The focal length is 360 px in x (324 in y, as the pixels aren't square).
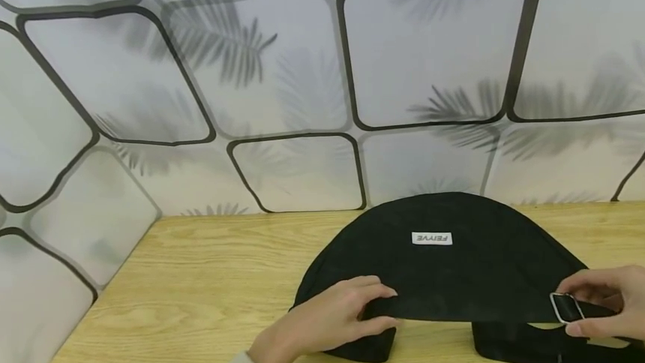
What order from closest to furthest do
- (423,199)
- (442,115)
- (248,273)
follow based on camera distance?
(442,115) < (248,273) < (423,199)

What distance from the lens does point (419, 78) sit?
1.436ft

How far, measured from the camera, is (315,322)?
0.343 meters

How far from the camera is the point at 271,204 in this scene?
2.100ft

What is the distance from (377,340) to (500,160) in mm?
328

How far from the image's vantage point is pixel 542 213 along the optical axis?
551 mm

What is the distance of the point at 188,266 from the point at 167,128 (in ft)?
0.792

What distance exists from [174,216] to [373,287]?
466mm

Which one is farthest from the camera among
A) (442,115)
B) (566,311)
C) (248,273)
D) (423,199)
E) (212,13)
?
(423,199)

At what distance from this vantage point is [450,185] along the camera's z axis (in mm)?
570

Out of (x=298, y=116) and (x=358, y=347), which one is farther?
(x=298, y=116)

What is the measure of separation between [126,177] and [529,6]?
0.628 meters

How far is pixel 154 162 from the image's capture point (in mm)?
591

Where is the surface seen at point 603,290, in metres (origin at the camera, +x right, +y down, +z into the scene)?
(0.291, 0.126, 0.350)

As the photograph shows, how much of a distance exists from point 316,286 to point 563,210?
0.414 metres

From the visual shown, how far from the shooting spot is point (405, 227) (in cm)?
56.0

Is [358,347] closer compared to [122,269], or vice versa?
[358,347]

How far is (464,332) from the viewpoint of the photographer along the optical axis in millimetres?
410

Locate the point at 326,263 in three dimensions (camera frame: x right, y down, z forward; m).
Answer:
(0.006, 0.131, 0.512)

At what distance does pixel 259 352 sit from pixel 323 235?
27.3 centimetres

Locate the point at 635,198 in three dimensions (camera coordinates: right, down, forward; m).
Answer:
(0.493, 0.029, 0.536)

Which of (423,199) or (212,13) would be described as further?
(423,199)

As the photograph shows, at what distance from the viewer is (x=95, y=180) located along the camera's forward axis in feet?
1.857
